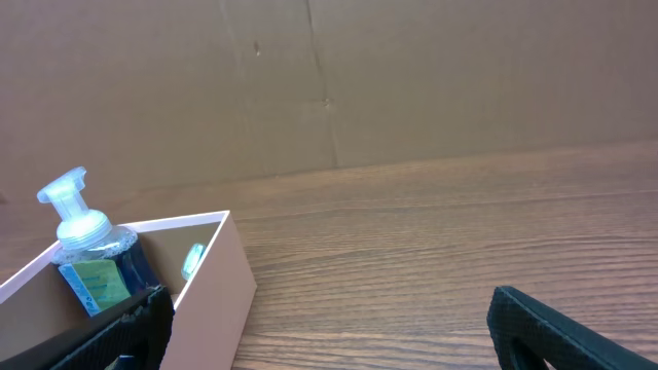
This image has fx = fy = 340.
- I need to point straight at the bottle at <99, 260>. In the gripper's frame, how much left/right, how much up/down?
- left 217 millimeters, down 126 millimeters
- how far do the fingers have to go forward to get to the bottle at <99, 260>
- 182 millimeters
